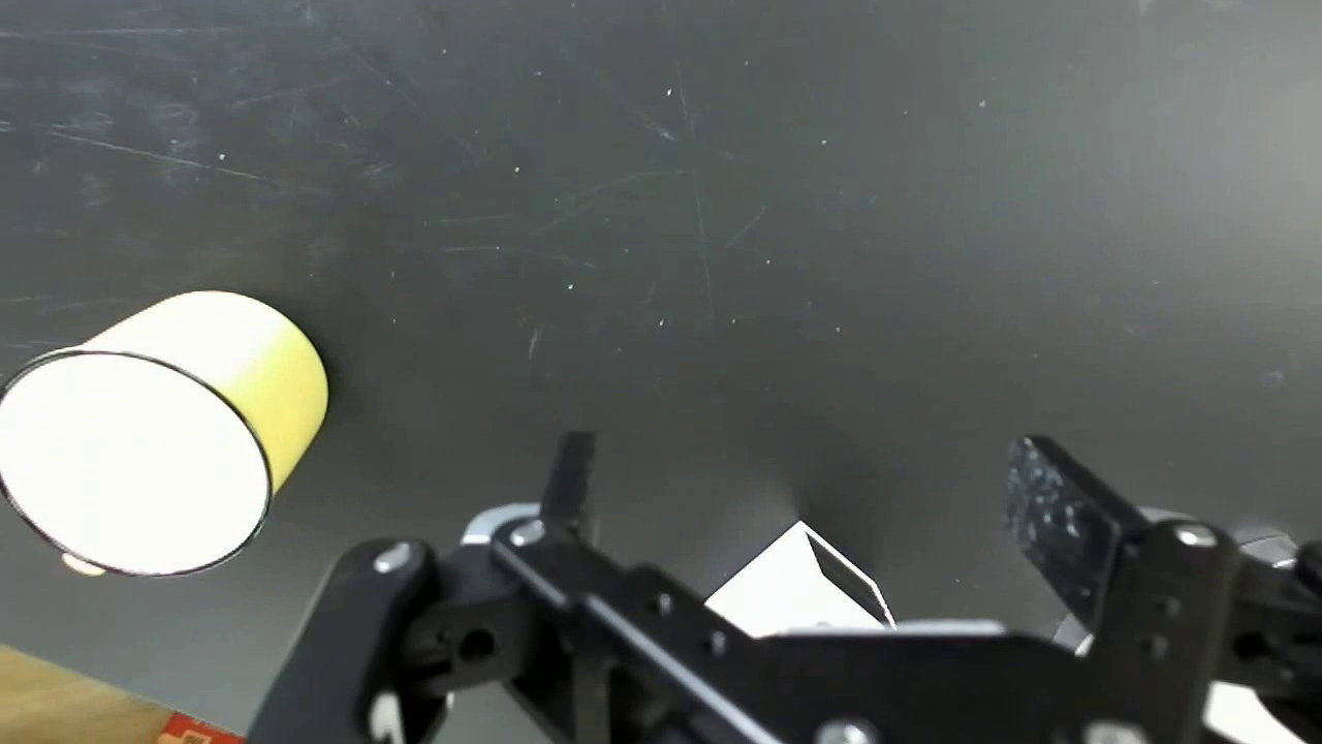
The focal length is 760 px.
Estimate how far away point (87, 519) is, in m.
0.281
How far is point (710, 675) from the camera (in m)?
0.080
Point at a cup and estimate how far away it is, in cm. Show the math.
Location: (162, 416)
Opposite edges: (115, 325), (221, 560)
Size in pixels = sqrt((221 - 115)^2 + (560 - 325)^2) = 258 px
True size ≈ 9.5 cm
Distance = focal length * true size / size in pixels = 760 * 9.5 / 258 = 28.0 cm
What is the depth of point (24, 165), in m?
0.309
